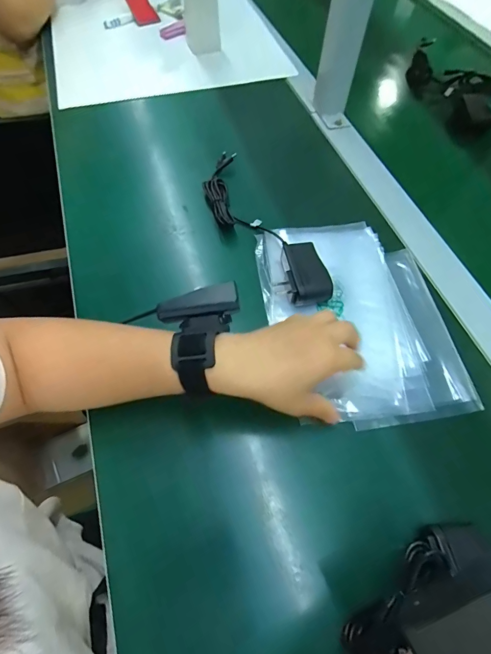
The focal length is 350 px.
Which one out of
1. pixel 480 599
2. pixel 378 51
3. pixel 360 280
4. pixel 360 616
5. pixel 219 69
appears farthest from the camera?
pixel 378 51

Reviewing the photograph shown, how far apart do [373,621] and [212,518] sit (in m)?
0.164

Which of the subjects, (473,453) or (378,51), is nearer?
(473,453)

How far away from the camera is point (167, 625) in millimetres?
306

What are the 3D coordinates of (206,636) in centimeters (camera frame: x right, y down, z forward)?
(-3.3, 26.6, 30.0)

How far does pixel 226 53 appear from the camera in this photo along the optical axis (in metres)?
0.675

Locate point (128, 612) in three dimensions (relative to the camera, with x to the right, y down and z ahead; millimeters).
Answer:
(-104, 253, 310)

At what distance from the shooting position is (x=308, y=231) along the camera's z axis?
443 mm

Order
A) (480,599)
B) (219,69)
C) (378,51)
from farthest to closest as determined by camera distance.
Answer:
(378,51), (219,69), (480,599)

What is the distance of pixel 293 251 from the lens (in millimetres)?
399

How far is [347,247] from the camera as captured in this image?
1.403 ft

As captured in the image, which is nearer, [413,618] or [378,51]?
[413,618]

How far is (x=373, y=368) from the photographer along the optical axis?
1.168ft

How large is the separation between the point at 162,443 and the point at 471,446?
0.324 metres

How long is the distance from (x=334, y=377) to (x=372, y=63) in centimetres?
136.9

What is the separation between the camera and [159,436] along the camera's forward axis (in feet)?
1.225

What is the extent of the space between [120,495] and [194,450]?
0.084 m

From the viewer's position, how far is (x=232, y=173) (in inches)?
20.01

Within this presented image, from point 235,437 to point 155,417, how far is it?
9.0 cm

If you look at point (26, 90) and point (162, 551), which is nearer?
point (162, 551)

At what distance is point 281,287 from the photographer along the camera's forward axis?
39.0 centimetres

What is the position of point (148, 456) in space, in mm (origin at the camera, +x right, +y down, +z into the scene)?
(-103, 137, 368)

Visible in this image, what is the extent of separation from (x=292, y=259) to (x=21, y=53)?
78.2 centimetres
